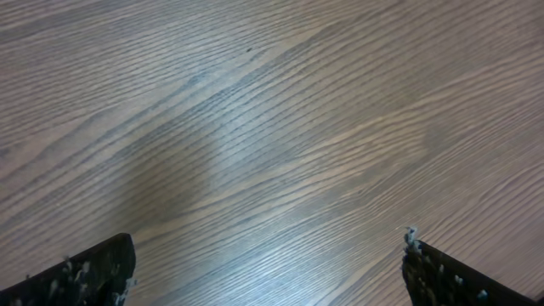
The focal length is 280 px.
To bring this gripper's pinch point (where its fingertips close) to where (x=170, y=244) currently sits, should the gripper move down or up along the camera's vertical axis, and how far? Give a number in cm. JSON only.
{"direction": "down", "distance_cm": 6.0}

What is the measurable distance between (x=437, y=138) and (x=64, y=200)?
42.7 centimetres

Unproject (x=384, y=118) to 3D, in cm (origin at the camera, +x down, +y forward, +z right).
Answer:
(-4.2, 33.7, 13.6)

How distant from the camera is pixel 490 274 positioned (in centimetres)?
39.5

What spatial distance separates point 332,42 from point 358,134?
4.37 inches

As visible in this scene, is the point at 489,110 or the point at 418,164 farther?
the point at 489,110

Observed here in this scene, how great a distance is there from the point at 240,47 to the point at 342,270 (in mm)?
284

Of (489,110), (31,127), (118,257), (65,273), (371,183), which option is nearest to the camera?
(65,273)

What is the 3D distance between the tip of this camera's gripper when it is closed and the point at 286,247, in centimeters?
23.2

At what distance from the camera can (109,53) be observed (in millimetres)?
260

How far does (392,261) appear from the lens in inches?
13.83

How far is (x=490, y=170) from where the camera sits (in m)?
0.384

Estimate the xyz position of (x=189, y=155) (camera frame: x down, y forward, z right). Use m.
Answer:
(0.002, 0.282, -0.086)

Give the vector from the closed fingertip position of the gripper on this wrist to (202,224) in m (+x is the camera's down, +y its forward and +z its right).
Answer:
(0.041, 0.194, -0.073)

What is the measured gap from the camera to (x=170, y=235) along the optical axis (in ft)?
0.925

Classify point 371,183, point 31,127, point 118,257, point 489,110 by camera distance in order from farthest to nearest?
point 489,110, point 371,183, point 31,127, point 118,257

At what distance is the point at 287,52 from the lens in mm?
302

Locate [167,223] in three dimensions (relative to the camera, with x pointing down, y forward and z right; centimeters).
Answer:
(7.1, 28.1, -10.7)

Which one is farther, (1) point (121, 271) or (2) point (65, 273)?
(1) point (121, 271)

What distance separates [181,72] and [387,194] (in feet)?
0.909

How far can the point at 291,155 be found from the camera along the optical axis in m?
0.310

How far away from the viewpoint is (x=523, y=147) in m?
0.397

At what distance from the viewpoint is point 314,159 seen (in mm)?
317

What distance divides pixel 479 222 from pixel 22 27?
1.872 feet

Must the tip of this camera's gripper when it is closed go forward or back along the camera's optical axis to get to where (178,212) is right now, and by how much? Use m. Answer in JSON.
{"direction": "forward", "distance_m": 0.187}

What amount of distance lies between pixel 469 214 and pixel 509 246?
9.4 cm
